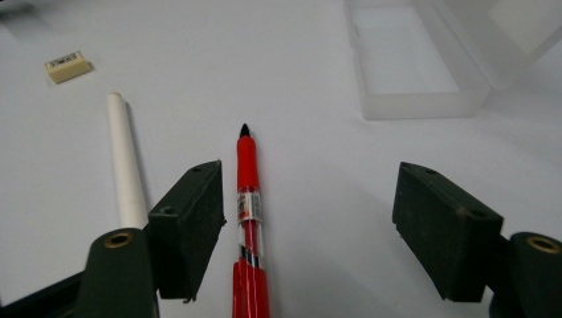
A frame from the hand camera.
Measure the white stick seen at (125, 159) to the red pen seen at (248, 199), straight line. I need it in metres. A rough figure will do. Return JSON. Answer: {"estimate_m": 0.09}
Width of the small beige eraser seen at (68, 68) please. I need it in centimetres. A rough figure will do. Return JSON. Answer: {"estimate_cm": 2}
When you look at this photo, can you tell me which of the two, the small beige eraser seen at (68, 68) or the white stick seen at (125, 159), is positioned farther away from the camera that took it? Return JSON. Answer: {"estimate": "small beige eraser"}
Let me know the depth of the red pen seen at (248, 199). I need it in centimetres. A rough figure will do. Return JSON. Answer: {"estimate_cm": 14}
